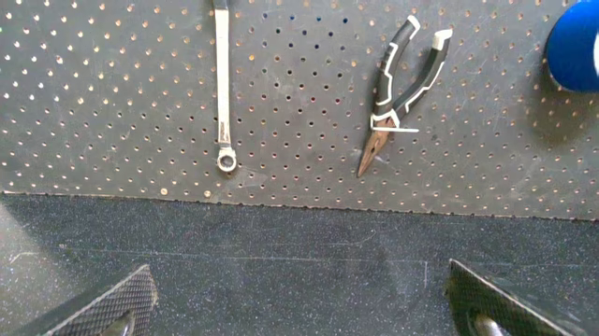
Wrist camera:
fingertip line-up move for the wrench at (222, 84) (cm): left: 9, up: 1
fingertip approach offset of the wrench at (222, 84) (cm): 24
